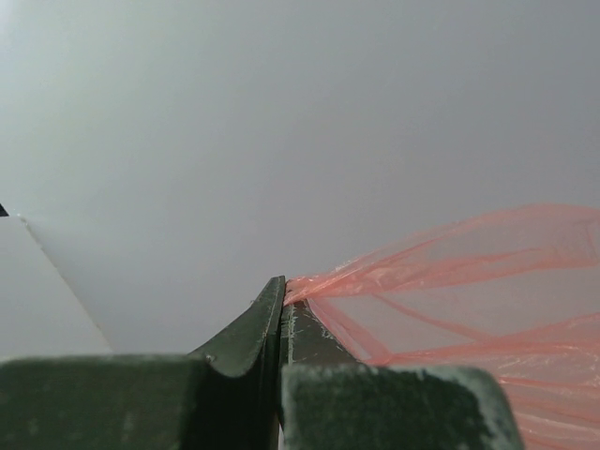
The scene depth at the spot at pixel column 351, row 76 is 43.7 centimeters.
The scene depth at the spot at pixel column 472, row 283 is 41.3 centimeters.
The scene depth at the spot at pixel column 112, row 281 is 57.3 centimeters.
The scene depth at the spot at pixel column 539, row 104 is 39.5 centimeters.
The scene depth at the spot at pixel column 26, row 307 is 53.5 centimeters.
The scene depth at the spot at pixel column 340, row 186 is 45.9 centimeters.
Measured from the camera, the spot at pixel column 289, row 212 is 48.0 centimeters away.
